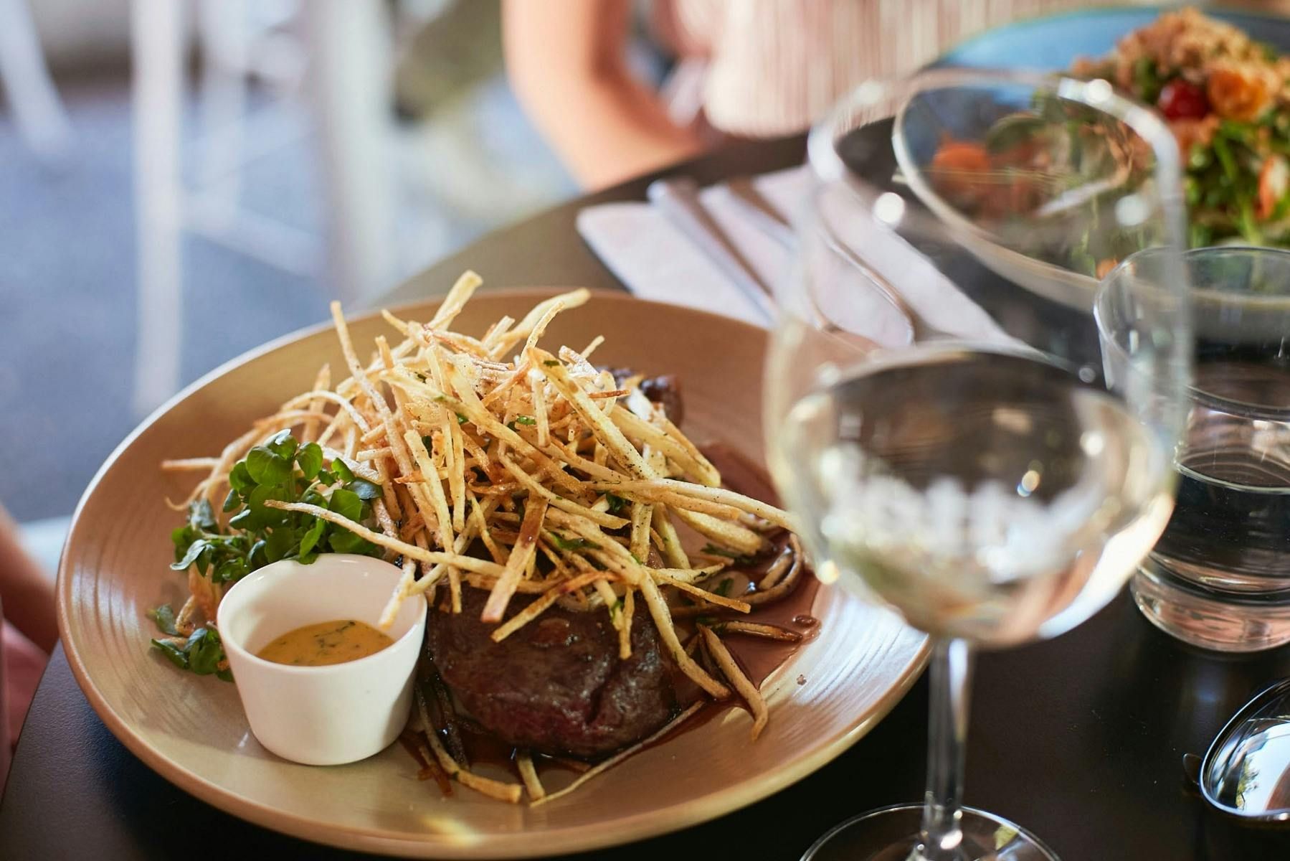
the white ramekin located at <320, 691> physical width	5.9 centimeters
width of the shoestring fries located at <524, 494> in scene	16.4 centimeters
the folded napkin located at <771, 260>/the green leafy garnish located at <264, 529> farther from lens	The folded napkin
